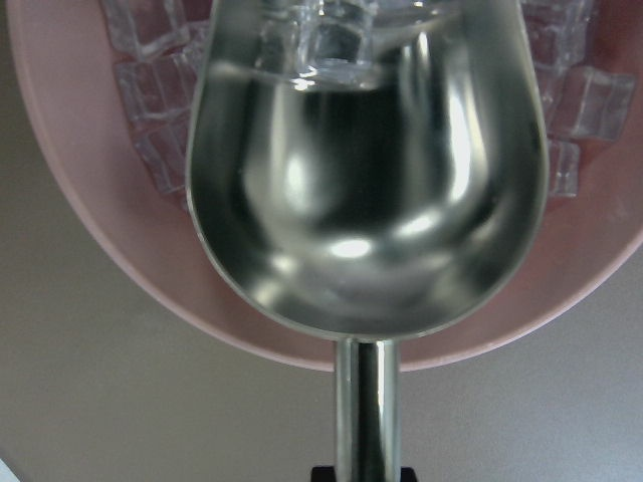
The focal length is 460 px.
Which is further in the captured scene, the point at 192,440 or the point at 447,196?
the point at 192,440

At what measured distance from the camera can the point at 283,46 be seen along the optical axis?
0.140 metres

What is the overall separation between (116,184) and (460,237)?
0.119 m

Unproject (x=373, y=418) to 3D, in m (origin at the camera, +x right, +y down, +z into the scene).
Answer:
(0.013, 0.046, 0.120)

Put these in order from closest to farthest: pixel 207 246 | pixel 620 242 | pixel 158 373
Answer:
pixel 207 246
pixel 620 242
pixel 158 373

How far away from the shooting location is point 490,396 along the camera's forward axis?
0.284 meters

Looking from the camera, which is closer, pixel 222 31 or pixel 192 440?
pixel 222 31

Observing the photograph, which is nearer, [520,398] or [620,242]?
[620,242]

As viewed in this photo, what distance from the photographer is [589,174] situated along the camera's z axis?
6.54 inches

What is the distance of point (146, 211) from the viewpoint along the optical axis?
0.173 metres

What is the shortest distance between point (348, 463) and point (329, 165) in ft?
0.273

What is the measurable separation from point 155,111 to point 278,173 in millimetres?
64

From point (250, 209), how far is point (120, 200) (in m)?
0.058

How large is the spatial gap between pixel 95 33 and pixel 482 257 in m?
0.143

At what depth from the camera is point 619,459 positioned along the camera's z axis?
0.300 meters

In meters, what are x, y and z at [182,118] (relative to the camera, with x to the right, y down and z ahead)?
(-0.053, -0.046, 0.176)

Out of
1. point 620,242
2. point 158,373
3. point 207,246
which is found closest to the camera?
point 207,246

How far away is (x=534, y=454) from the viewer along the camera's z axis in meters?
0.300

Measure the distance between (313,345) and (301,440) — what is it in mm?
161

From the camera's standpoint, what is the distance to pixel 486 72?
0.447ft

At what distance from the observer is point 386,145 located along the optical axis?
0.139 metres

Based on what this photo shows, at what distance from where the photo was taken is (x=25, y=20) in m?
0.130

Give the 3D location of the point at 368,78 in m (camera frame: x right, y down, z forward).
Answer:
(0.014, -0.049, 0.142)
